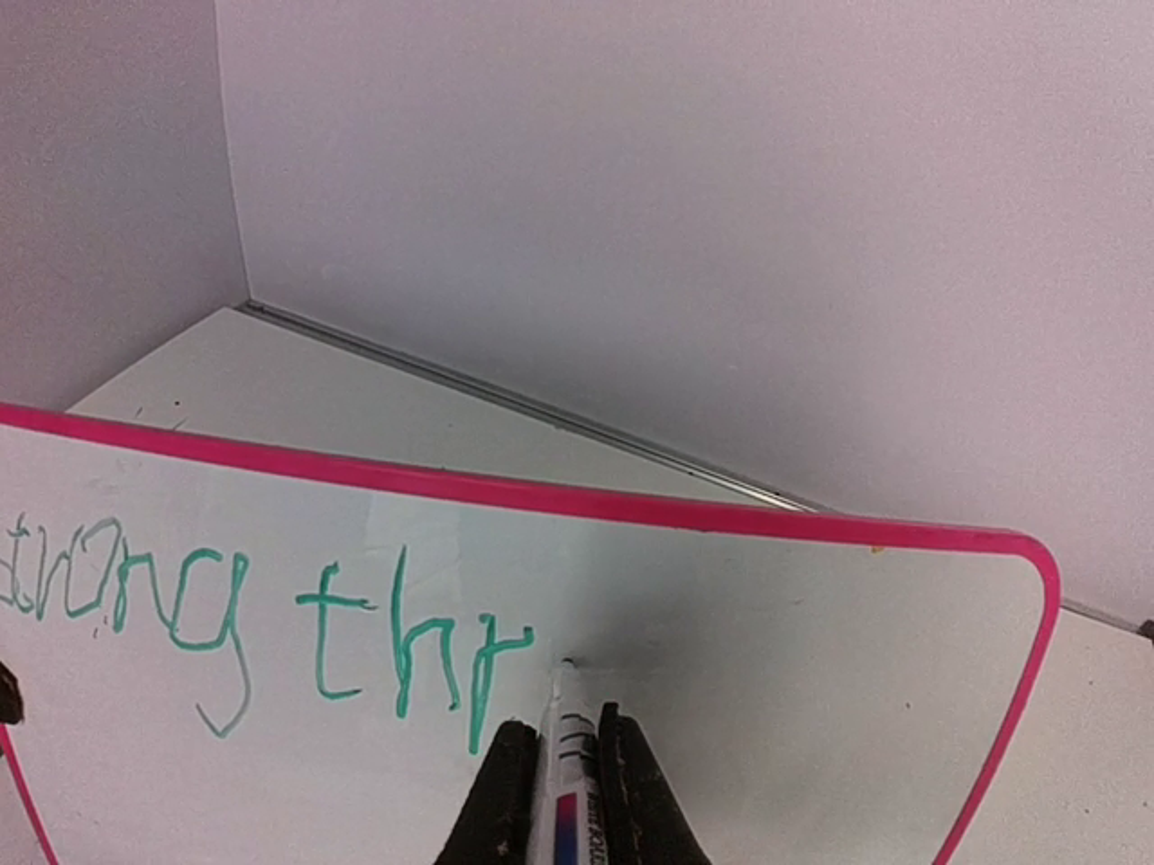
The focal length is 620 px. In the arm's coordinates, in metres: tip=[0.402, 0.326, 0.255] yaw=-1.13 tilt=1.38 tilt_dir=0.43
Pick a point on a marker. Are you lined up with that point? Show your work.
Marker: pixel (567, 837)
Spot straight below the gripper: (577, 745)
Offset right in the image ≈ -0.003 m
Offset up in the image ≈ -0.023 m
Image right, in the arm's axes = (cos(yaw), sin(yaw)) = (cos(-1.13), sin(-1.13)) = (0.427, -0.904)
Image up, in the arm's axes = (-sin(yaw), cos(yaw)) = (0.904, 0.427)
Move = offset right × image right + offset up × image up = -0.003 × (0.427, -0.904) + (-0.023) × (0.904, 0.427) = (-0.022, -0.007) m
Goal = tip + move = (0.402, 0.326) + (-0.022, -0.007) = (0.380, 0.319) m
Length of the move = √((-0.022)² + (-0.007)²) = 0.023 m
Lined up (within 0.02 m)? 0.023 ≥ 0.02, so no
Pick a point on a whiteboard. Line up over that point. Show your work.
Whiteboard: pixel (278, 647)
Spot straight below the gripper: (577, 745)
Offset right in the image ≈ -0.071 m
Offset up in the image ≈ 0.033 m
Image right, in the arm's axes = (cos(yaw), sin(yaw)) = (cos(-1.13), sin(-1.13)) = (0.427, -0.904)
Image up, in the arm's axes = (-sin(yaw), cos(yaw)) = (0.904, 0.427)
Move = offset right × image right + offset up × image up = -0.071 × (0.427, -0.904) + 0.033 × (0.904, 0.427) = (0.000, 0.078) m
Goal = tip + move = (0.402, 0.326) + (0.000, 0.078) = (0.402, 0.404) m
Length of the move = √(0.000² + 0.078²) = 0.078 m
Lined up before the move (within 0.02 m)? 0.078 ≥ 0.02, so no
